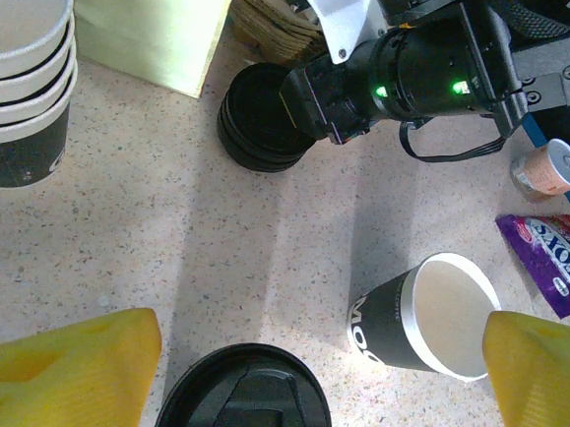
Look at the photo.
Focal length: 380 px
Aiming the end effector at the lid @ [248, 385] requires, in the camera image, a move down.
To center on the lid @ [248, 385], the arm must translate left.
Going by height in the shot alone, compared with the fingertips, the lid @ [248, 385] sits lower.
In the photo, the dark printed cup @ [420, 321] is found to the right of the gripper.
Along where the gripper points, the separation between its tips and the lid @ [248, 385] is 0.049 m.
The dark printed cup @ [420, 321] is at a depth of 0.256 m.
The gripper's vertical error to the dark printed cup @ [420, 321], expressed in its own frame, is 0.122 m down.
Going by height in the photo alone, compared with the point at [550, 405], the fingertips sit higher.
